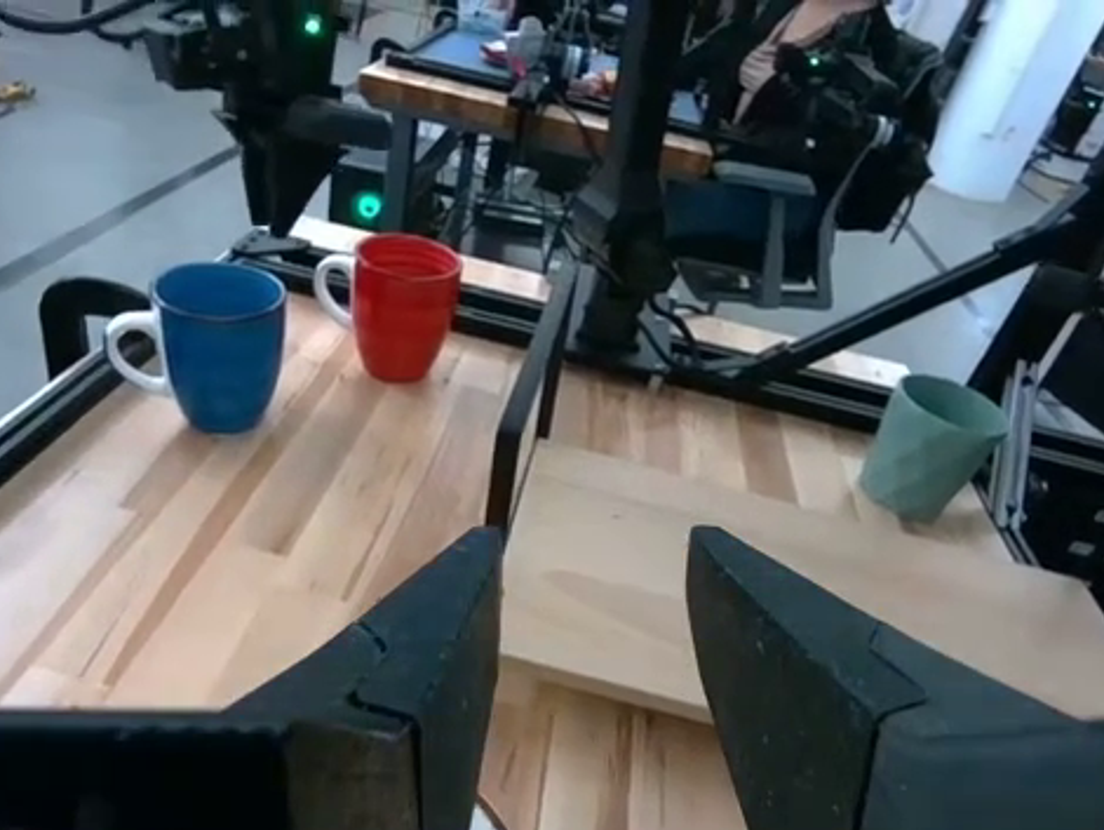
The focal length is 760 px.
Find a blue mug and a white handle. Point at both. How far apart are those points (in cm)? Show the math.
Blue mug: at (214, 325), depth ≈ 49.1 cm
White handle: at (137, 320), depth ≈ 50.8 cm
Offset in the image plane ≈ 6.0 cm
Depth offset = 50.8 − 49.1 = 1.7 cm
Total distance = √(offset in the image plane² + depth offset²) = √(6.0² + 1.7²) = 6.2 cm
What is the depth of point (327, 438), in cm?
57.6
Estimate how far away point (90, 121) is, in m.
3.46
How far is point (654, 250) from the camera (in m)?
0.68
